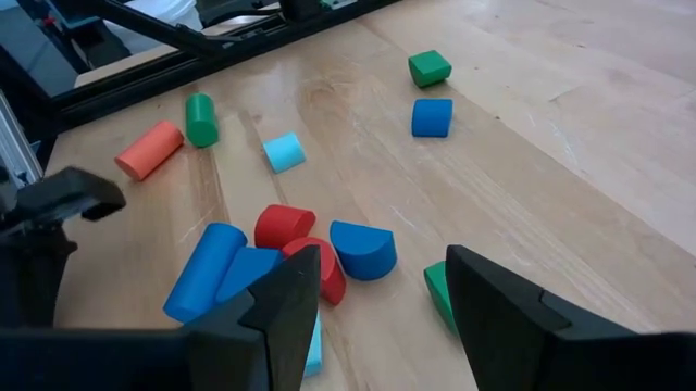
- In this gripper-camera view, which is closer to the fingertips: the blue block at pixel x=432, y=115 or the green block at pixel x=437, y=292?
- The green block
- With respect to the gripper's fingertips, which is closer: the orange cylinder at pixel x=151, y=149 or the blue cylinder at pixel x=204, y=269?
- The blue cylinder
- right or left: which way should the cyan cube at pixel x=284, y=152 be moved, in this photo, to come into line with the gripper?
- Right
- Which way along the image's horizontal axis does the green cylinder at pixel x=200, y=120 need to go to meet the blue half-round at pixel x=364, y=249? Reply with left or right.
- Right
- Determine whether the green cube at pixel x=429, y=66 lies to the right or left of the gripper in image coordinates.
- Right
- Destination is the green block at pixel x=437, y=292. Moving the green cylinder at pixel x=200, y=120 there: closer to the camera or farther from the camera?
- Closer
